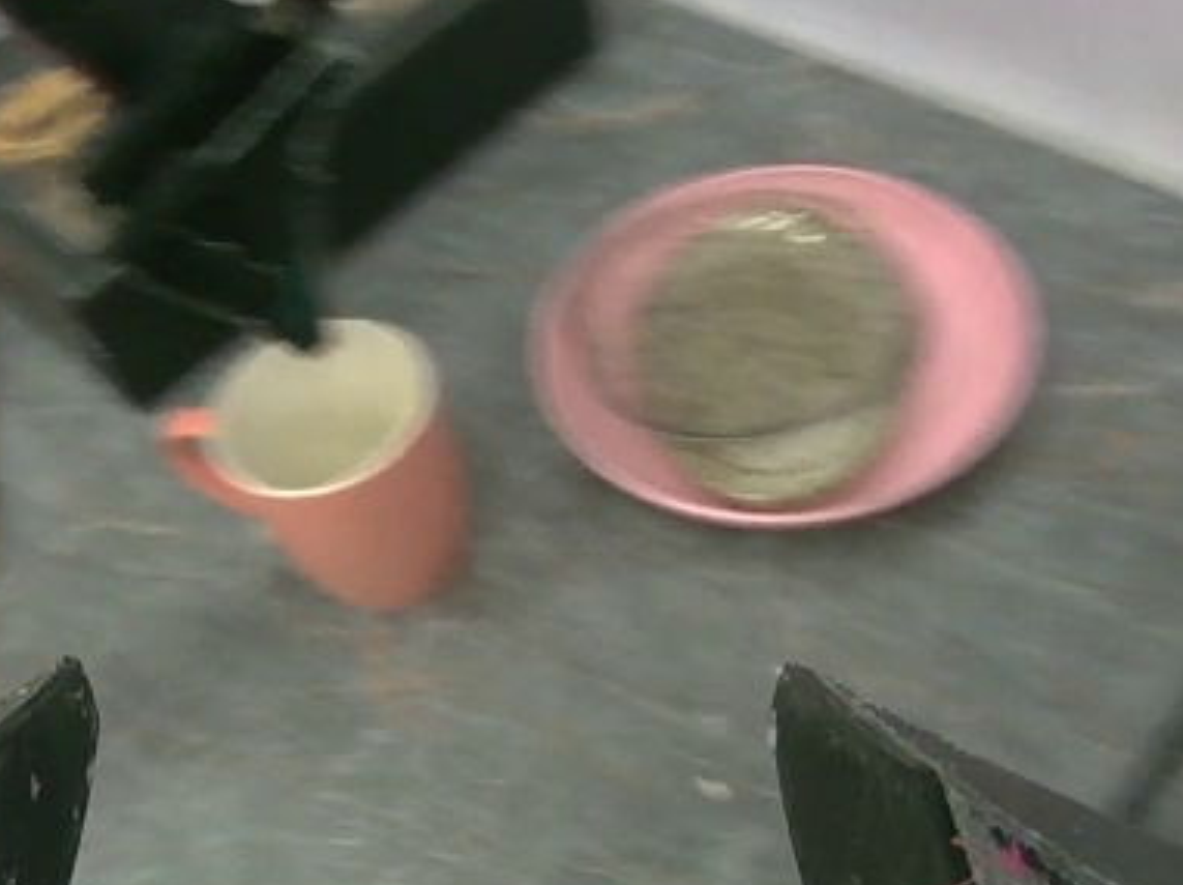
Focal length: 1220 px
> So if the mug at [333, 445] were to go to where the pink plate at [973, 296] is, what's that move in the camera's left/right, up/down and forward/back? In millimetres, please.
Right by 266 mm, then up by 62 mm, then forward by 2 mm
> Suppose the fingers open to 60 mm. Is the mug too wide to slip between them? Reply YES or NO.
YES
